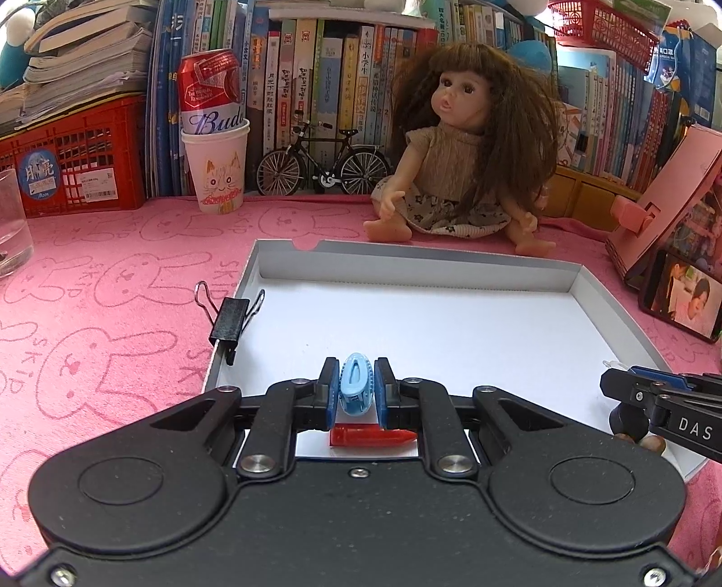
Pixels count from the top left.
Question: checking depth order, the black binder clip seen at (x=229, y=319) or pixel (x=338, y=122) nearer the camera?
Answer: The black binder clip seen at (x=229, y=319)

Question: I want the depth gap: how far behind the white tray seen at (x=451, y=317) is pixel (x=458, y=25)? No need to be exact.
Answer: 11 cm

Question: Who's farther from the camera here, the red cap seen at (x=372, y=436) or pixel (x=610, y=258)?
Answer: Pixel (x=610, y=258)

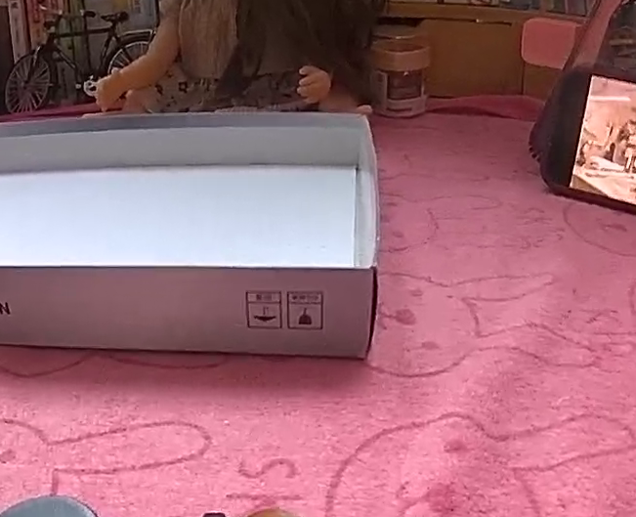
Question: checking depth order, pixel (x=256, y=4) or pixel (x=403, y=193) nearer the camera?
Answer: Pixel (x=403, y=193)

Question: Who's farther from the camera here, pixel (x=163, y=131) or pixel (x=553, y=330)?
Answer: Pixel (x=163, y=131)

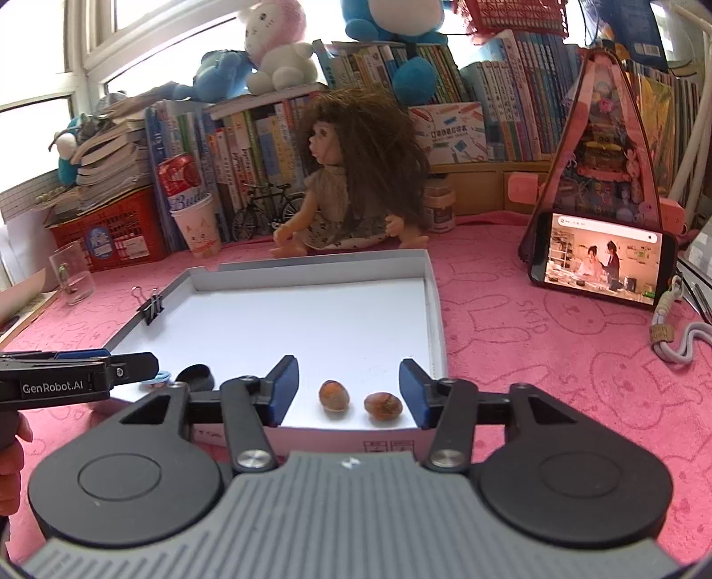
Question: checking depth order, pixel (x=520, y=228) or the phone seen at (x=601, y=261) nearer the camera?
Answer: The phone seen at (x=601, y=261)

Question: Who's farther from the camera here, pixel (x=503, y=405) or pixel (x=423, y=97)?
Answer: Pixel (x=423, y=97)

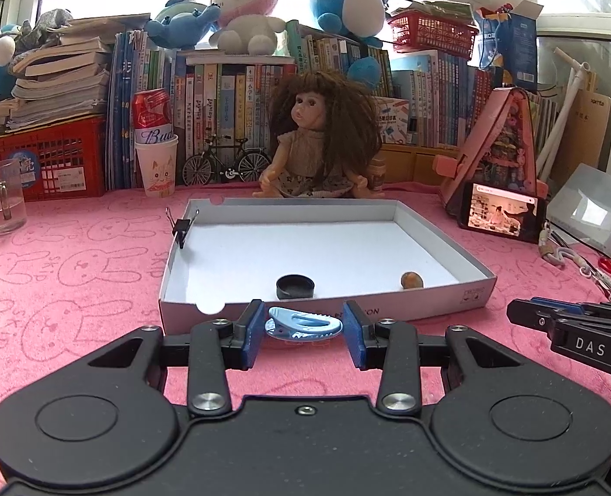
Question: checking depth order, the black binder clip seen at (x=182, y=229) or the doll seen at (x=317, y=142) nearer the camera?
Answer: The black binder clip

Question: Who's farther from the camera here, the phone seen at (x=502, y=216) or the white cardboard tray seen at (x=395, y=310)?
Answer: The phone

